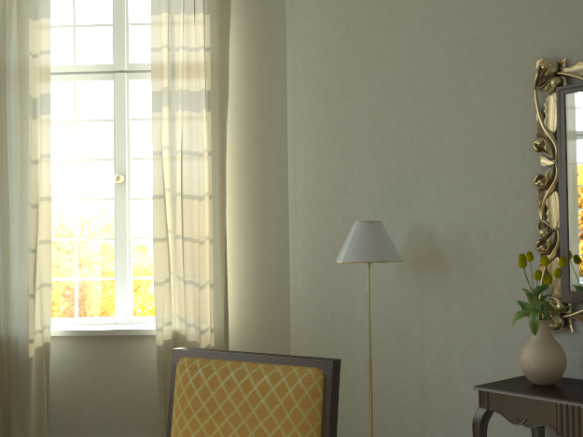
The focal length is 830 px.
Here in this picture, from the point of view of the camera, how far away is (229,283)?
5.70 m

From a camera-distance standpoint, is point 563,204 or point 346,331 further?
point 346,331

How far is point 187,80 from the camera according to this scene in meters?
5.60

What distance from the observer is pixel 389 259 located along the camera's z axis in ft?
14.6

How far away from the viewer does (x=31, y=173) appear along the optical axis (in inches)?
221

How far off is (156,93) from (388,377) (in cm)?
242

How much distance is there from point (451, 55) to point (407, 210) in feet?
3.02

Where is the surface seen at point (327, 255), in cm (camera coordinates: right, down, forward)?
(24, 24, 536)

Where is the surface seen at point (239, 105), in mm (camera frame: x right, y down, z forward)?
(-358, -781, 5725)

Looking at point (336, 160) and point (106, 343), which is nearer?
point (336, 160)

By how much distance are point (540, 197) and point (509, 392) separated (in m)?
1.02

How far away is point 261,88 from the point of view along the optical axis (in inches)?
225

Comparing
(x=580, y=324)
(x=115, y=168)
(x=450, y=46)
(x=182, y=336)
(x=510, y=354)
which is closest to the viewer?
(x=580, y=324)

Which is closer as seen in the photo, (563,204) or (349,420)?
(563,204)

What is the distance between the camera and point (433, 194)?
183 inches

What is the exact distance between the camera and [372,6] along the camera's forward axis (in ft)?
16.5

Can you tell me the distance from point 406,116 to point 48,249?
259 cm

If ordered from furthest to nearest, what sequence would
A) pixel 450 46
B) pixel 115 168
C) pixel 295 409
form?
pixel 115 168, pixel 450 46, pixel 295 409

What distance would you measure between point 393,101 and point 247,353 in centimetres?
256

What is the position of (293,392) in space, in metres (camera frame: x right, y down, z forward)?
(0.01, 0.53, 2.54)

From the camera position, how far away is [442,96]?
460 cm

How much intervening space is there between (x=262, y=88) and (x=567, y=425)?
3.21 m

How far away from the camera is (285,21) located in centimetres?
570
